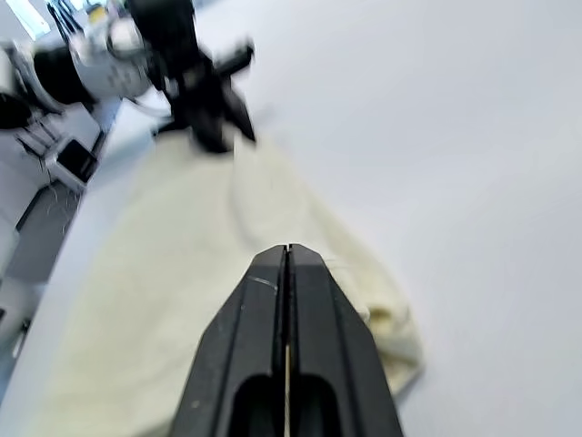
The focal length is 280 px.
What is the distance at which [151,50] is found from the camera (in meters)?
0.220

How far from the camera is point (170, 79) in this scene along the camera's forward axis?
0.746ft

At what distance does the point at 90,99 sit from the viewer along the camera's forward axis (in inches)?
12.20

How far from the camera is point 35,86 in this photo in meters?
0.288

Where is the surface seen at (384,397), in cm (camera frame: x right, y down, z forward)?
(1.8, 3.1, 5.2)

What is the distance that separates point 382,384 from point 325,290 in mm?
23

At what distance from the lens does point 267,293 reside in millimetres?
68

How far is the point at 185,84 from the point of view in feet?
0.753

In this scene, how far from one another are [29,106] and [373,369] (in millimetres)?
429

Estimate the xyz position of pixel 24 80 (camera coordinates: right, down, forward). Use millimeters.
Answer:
(-284, -163, 287)

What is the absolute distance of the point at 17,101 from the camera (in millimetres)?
294

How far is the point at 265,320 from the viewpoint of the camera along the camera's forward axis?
0.204ft

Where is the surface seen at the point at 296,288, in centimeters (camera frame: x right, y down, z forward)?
(0.2, 1.4, 6.8)

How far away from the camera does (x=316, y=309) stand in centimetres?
6.3

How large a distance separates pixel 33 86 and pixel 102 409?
0.345 meters
